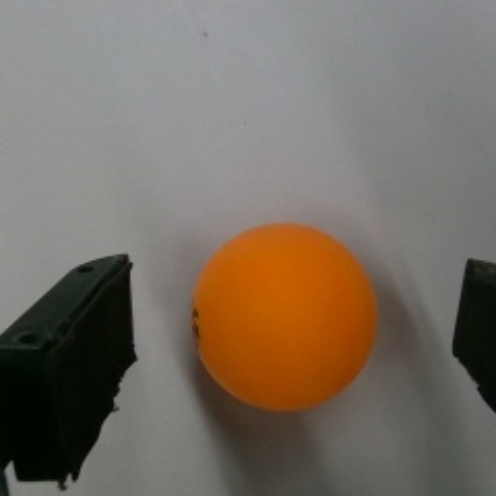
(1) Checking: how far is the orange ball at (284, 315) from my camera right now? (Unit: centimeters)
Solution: about 8.5 centimeters
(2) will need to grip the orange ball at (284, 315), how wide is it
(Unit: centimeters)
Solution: about 3.7 centimeters
